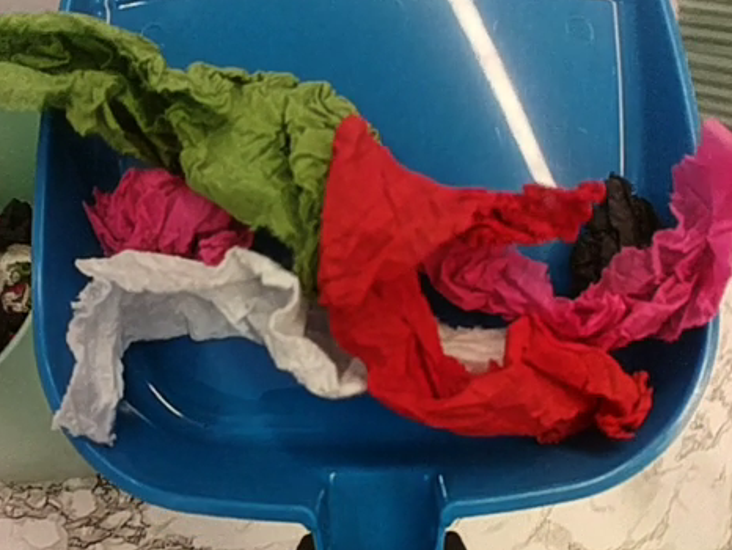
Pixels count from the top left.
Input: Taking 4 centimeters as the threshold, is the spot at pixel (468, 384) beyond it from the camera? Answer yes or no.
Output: Yes
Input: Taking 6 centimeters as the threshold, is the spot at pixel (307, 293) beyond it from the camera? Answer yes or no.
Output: Yes
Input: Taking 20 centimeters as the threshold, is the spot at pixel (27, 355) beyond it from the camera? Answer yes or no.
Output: No
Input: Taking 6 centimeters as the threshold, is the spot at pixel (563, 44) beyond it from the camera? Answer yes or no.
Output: Yes
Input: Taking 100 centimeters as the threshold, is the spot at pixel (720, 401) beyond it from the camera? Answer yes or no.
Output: No
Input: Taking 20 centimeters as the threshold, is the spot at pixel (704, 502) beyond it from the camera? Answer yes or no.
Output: Yes
